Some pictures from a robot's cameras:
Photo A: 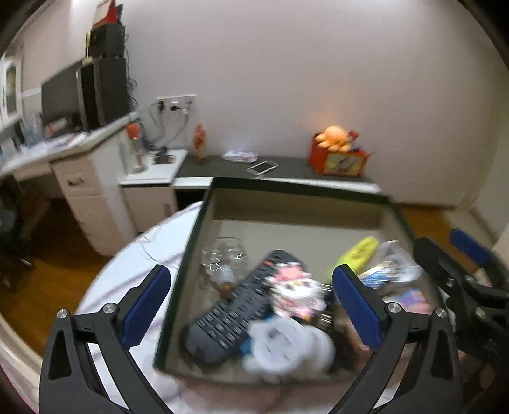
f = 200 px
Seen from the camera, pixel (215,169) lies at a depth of 102.9 cm.
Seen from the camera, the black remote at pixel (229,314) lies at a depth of 15.4 cm.
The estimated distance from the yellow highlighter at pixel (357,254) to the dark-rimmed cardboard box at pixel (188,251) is 19.7 cm.
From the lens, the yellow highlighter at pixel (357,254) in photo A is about 21.5 cm away.
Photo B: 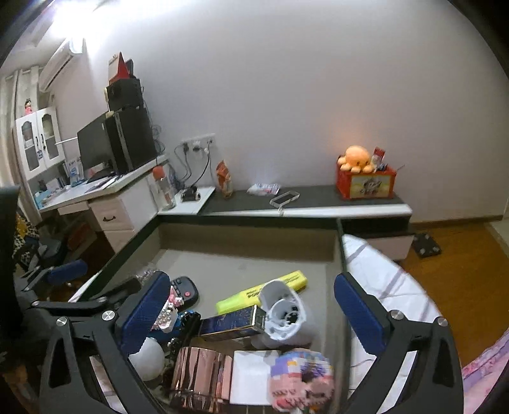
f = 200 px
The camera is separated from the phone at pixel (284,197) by 107.8 cm.
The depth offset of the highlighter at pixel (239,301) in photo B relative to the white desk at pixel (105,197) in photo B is -62.0 cm.
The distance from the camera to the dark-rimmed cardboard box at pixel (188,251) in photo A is 16.5 cm.
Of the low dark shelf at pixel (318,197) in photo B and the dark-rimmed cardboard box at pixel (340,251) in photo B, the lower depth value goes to the dark-rimmed cardboard box.
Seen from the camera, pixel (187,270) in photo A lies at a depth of 16.1 cm.
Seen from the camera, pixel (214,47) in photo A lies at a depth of 77.4 cm.
